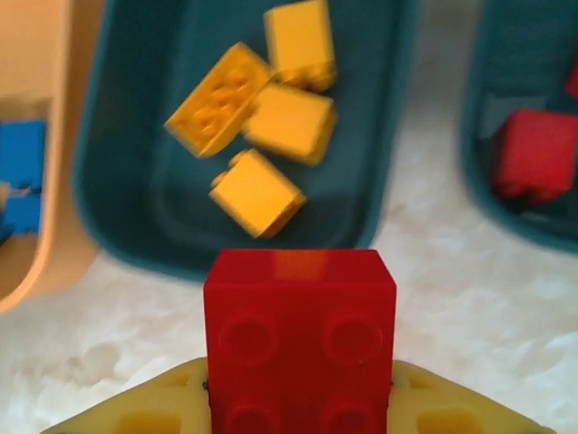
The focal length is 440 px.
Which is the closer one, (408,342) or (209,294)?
(209,294)

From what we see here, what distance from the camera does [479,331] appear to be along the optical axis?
24.7cm

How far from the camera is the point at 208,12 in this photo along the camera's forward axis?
297 millimetres

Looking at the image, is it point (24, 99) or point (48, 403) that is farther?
point (24, 99)

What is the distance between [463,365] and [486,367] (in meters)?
0.013

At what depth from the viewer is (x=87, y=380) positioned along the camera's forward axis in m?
0.291

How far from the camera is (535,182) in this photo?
217 millimetres

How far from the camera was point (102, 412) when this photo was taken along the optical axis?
68 mm

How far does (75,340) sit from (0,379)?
65mm

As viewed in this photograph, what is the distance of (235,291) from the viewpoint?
2.73 inches

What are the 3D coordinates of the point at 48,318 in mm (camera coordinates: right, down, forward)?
(-166, 70, 302)

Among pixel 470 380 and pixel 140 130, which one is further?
pixel 140 130

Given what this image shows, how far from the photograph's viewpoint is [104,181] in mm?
251

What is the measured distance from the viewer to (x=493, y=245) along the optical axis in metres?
0.250

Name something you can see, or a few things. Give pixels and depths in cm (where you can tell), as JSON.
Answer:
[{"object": "red-filled teal container", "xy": [541, 226]}, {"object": "red lego", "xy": [300, 379], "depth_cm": 7.0}]

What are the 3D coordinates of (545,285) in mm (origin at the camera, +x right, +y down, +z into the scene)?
(146, 39, 243)

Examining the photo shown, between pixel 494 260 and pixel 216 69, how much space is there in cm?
20.0

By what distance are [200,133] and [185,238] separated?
0.067 meters
